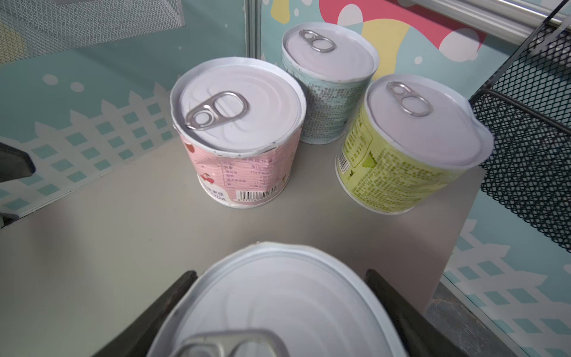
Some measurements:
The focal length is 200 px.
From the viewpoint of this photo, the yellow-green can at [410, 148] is 108 mm away.
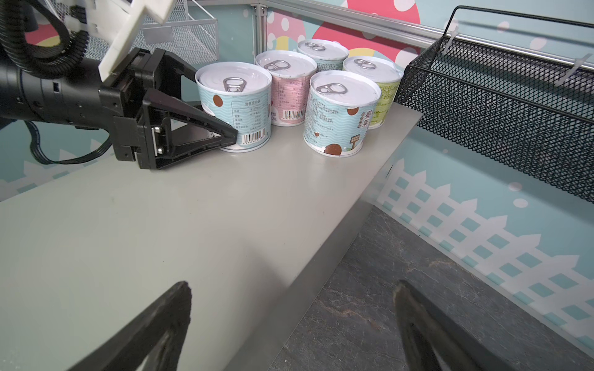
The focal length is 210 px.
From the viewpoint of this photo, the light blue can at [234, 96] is 184 mm away.
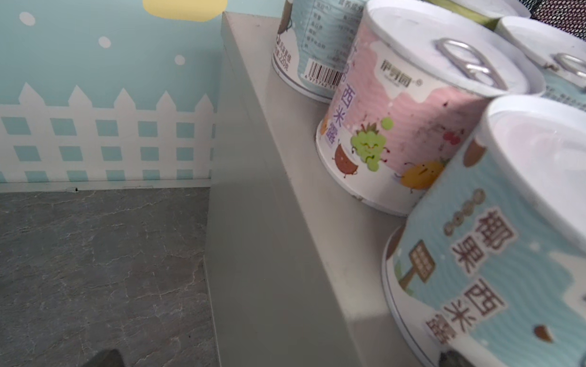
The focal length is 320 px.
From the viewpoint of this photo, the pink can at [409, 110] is 119 mm away.
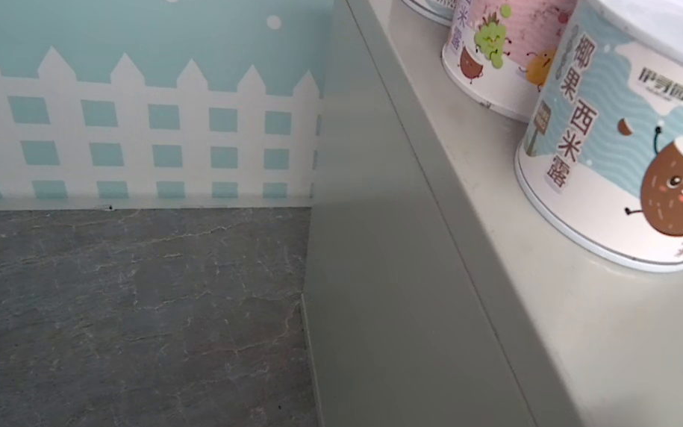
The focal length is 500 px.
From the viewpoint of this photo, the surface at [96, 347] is 513 mm away.
